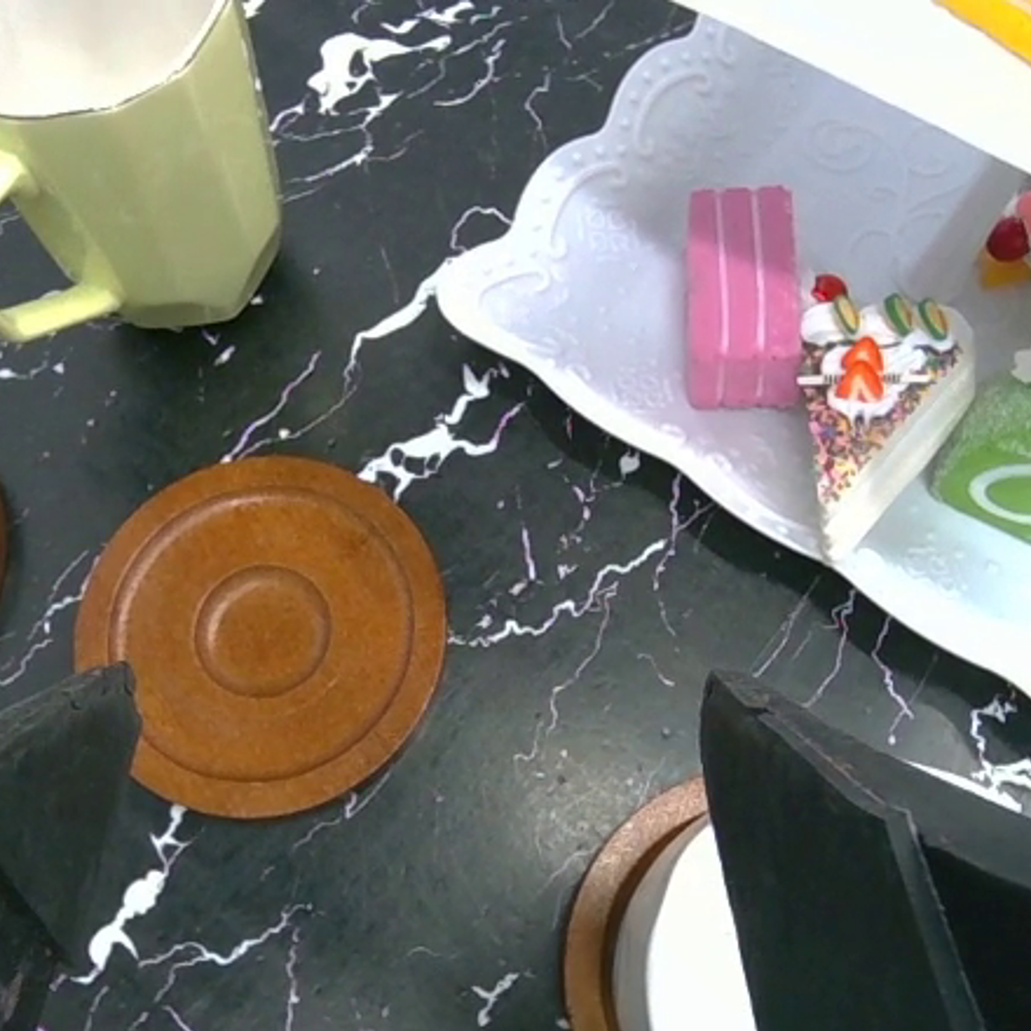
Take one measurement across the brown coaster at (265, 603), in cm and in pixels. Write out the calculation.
Physical span ~ 10.7 cm
Edge pixels: (188, 479), (346, 790)
Apparent span = sqrt((346 - 188)**2 + (790 - 479)**2) = 349 px
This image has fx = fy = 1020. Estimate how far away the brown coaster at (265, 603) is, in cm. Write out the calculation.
Depth = focal length * physical span / apparent span = 1020 * 10.7 / 349 = 31.3 cm
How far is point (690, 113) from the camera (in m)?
0.359
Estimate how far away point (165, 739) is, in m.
0.288
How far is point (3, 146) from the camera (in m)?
0.248
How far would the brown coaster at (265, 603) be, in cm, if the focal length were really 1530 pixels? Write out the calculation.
Depth = focal length * physical span / apparent span = 1530 * 10.7 / 349 = 46.9 cm
